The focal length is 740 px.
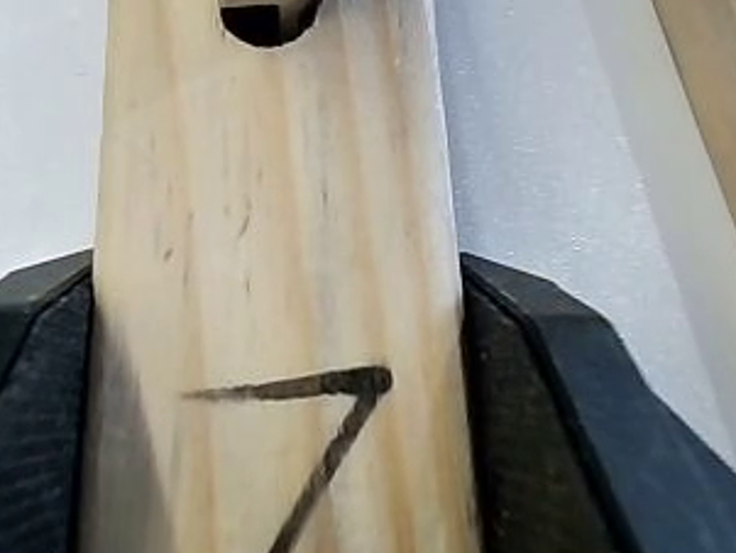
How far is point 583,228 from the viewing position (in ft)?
0.371

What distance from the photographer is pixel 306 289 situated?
83 millimetres

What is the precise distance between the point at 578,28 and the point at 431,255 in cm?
5.7

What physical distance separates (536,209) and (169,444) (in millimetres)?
64

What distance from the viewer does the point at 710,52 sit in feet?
0.361

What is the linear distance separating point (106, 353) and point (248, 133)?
3.0cm

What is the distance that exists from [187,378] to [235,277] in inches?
0.48

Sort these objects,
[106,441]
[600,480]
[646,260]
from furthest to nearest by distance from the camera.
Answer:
[646,260]
[106,441]
[600,480]

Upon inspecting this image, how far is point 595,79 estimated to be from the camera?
119 millimetres

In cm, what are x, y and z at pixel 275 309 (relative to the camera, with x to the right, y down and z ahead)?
(-1.0, 0.4, 8.3)

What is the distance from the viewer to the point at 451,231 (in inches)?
3.55

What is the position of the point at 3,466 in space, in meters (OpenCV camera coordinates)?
(-0.031, 0.016, 0.062)

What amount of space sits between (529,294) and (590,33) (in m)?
0.058

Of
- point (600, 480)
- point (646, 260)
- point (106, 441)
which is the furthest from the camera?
point (646, 260)

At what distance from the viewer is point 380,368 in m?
0.081

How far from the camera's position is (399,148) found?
0.089 metres

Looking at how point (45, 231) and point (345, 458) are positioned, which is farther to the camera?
point (45, 231)

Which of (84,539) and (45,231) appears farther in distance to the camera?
(45,231)

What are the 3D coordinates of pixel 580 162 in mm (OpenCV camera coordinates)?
(32, -18, 115)

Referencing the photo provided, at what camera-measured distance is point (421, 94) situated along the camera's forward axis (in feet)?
0.300

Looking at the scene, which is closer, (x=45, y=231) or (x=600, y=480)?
(x=600, y=480)

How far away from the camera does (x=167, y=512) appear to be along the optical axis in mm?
78

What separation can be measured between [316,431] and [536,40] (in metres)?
0.075
